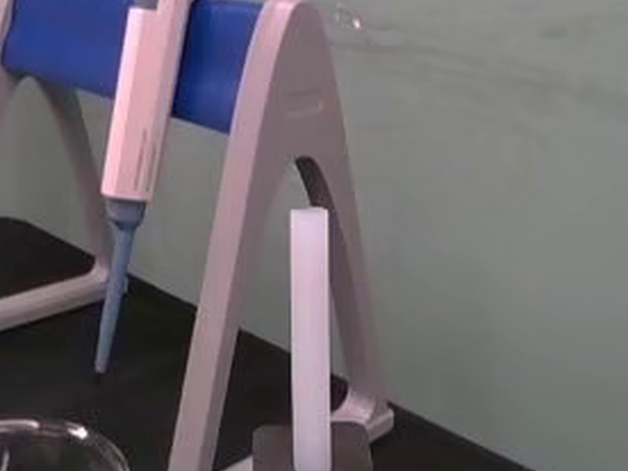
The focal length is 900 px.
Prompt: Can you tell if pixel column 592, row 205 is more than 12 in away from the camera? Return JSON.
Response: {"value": true}

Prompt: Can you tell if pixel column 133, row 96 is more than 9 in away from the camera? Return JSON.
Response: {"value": true}

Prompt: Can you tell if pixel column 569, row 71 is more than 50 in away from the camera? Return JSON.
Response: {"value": false}

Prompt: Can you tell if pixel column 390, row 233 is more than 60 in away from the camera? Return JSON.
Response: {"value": false}

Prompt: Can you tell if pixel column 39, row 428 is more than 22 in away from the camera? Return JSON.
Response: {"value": false}

